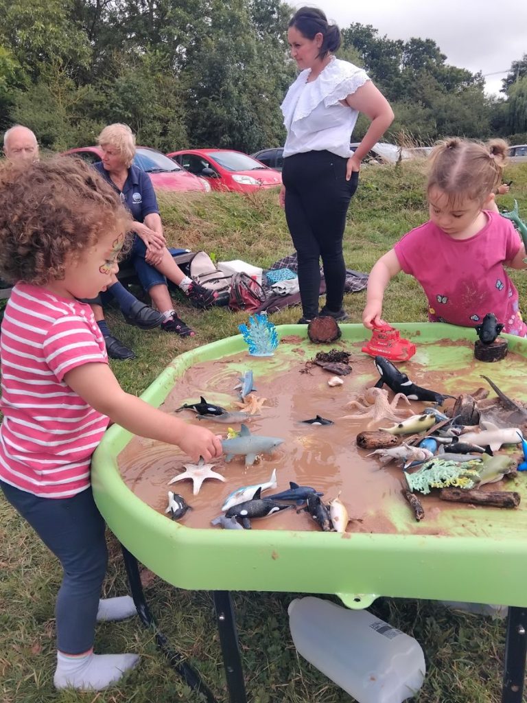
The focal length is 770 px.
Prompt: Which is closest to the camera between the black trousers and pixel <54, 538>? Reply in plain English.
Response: The nearer one is pixel <54, 538>.

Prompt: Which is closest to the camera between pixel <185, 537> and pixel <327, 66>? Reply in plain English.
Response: The nearer one is pixel <185, 537>.

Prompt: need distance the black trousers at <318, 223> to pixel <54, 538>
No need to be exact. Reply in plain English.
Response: Somewhere around 2.4 metres.

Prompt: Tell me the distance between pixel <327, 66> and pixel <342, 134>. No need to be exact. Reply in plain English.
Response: Estimated: 0.3 metres.

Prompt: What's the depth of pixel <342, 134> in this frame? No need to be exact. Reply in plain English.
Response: It's about 3.9 metres away.

